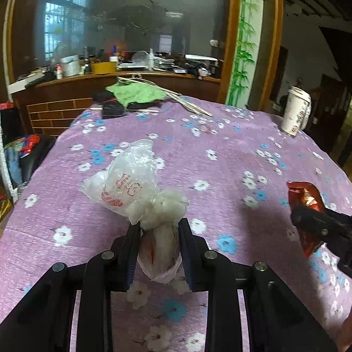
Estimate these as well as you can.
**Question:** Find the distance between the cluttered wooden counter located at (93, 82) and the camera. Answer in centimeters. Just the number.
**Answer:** 59.1

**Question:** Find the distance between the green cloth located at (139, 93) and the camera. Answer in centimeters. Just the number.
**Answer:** 41.4

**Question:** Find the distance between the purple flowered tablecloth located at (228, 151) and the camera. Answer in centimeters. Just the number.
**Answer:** 33.0

